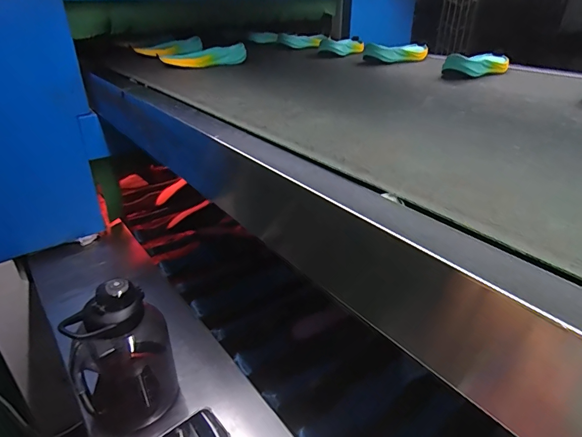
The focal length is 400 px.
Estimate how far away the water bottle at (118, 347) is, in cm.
58.7
